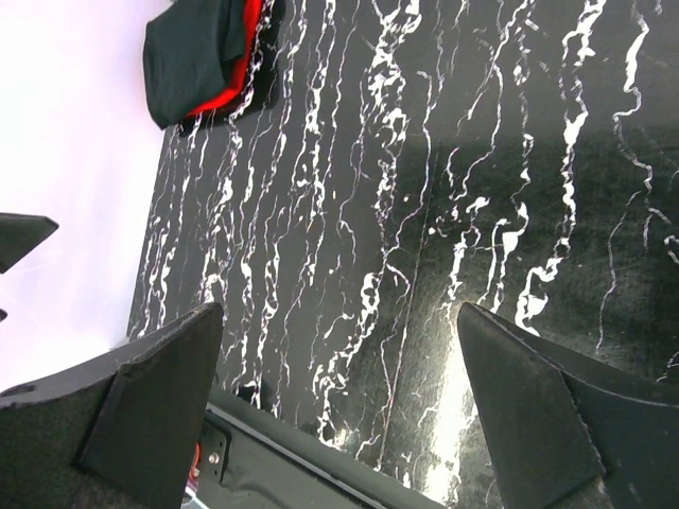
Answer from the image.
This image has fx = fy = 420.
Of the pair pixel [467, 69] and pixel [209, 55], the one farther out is pixel [209, 55].
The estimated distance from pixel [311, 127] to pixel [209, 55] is eight inches.
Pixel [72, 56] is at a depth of twenty-eight inches.
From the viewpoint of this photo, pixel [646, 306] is twelve inches away.
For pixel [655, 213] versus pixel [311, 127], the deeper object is pixel [311, 127].
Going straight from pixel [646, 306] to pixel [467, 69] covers eleven inches.
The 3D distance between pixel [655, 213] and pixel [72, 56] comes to thirty-four inches.
